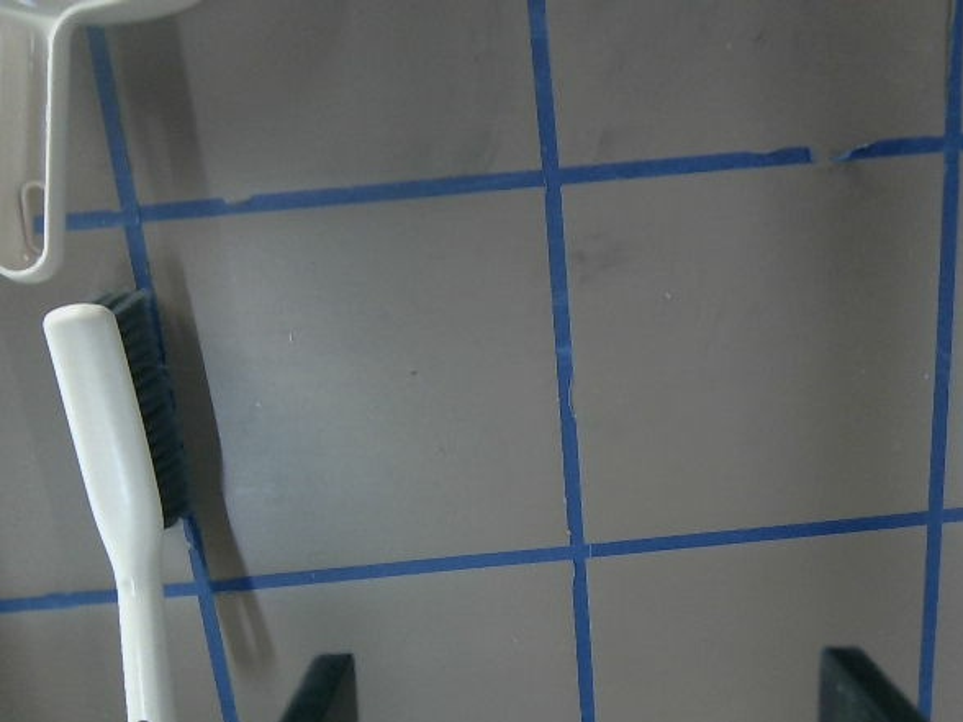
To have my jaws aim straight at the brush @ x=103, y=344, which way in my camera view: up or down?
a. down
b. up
b

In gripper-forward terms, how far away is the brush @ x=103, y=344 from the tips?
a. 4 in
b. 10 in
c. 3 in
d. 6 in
b

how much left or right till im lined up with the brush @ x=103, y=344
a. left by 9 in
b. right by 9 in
a

